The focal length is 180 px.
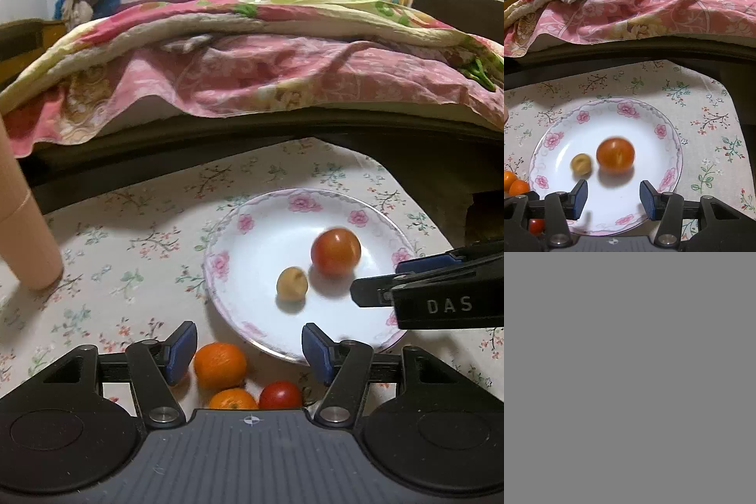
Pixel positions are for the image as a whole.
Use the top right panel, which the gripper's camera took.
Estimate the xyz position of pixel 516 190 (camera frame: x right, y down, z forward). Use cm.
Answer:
(-13.6, 7.6, 18.1)

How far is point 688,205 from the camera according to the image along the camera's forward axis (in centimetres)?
9.0

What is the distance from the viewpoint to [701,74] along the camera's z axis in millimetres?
281

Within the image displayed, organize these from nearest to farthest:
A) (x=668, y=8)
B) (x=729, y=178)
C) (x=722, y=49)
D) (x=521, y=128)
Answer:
(x=729, y=178)
(x=668, y=8)
(x=722, y=49)
(x=521, y=128)

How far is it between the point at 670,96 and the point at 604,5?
18.3 cm

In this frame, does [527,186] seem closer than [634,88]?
Yes

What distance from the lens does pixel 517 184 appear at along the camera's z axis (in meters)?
0.186

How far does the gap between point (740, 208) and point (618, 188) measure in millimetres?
143

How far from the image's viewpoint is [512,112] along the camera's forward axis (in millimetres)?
338

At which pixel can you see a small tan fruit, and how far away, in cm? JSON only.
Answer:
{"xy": [581, 163], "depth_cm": 20.7}

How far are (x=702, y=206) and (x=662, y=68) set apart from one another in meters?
0.247

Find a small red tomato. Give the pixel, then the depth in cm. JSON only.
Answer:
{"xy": [536, 225], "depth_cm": 16.0}

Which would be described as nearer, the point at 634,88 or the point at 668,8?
the point at 668,8

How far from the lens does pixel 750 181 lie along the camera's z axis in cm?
18.1

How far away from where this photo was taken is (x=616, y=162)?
7.25 inches

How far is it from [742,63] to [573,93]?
31.9cm

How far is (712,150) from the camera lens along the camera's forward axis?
0.218 metres

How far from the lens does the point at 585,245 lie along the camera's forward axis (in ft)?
0.155

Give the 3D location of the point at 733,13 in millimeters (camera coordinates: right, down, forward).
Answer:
(166, -180, 215)

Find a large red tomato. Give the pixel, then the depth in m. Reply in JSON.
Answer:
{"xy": [615, 155], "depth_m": 0.184}
